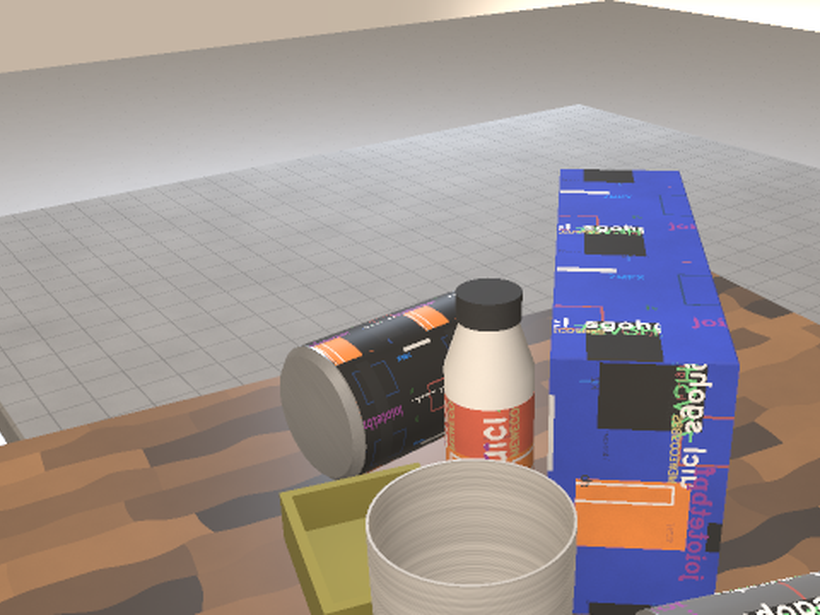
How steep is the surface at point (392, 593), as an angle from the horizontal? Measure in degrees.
89
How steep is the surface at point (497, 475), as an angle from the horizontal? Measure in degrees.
90
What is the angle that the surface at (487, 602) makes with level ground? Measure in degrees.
90
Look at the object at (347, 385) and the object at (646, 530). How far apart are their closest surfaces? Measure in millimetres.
21
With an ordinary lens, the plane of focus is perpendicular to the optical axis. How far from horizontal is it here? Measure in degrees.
66
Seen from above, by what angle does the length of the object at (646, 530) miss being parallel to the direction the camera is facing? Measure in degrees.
10
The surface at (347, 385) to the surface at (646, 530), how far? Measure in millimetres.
163
